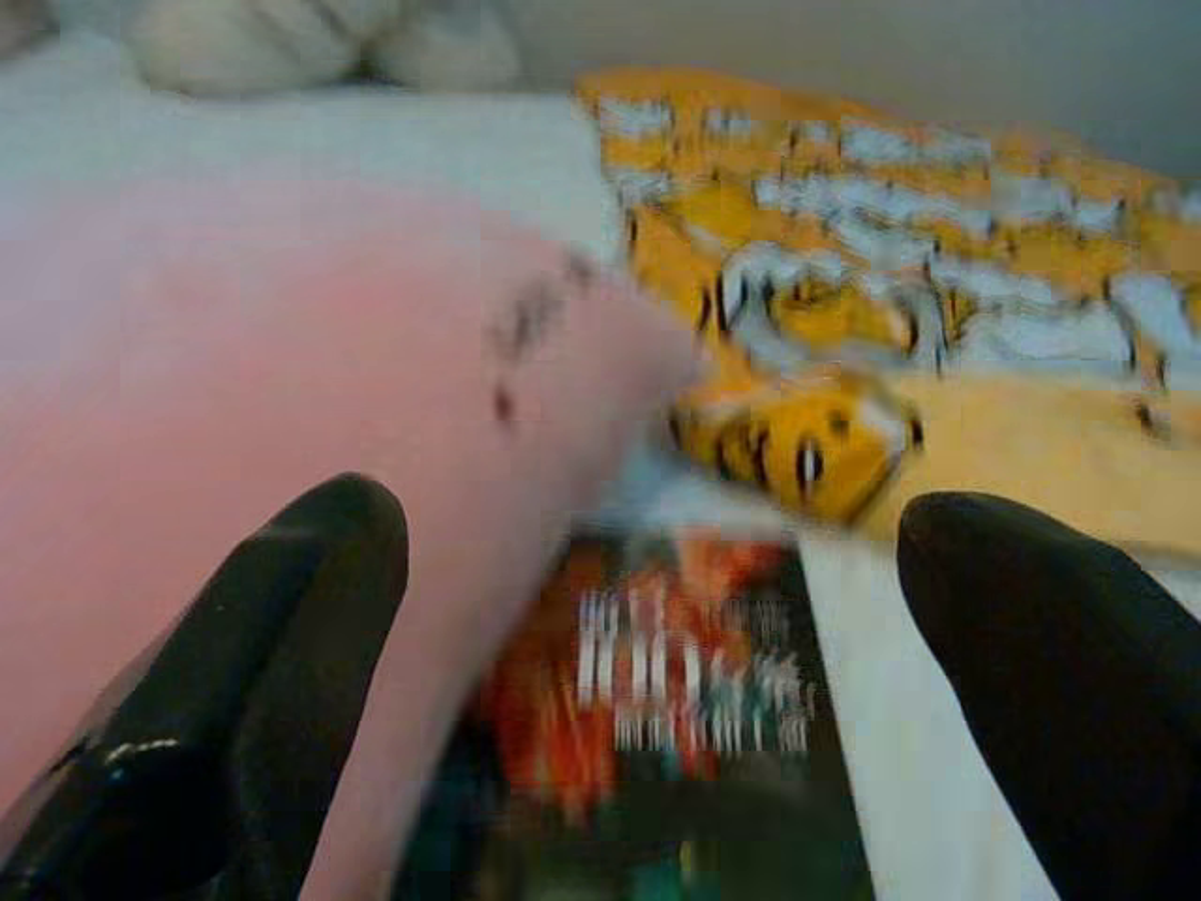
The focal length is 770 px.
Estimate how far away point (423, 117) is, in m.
0.867
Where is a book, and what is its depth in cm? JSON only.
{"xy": [644, 751], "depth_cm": 23.3}
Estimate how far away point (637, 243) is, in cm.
58.9
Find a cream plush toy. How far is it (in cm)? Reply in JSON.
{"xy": [218, 47], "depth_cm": 86.2}
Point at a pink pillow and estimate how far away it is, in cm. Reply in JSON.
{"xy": [228, 346], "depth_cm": 19.1}
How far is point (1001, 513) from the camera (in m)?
0.088
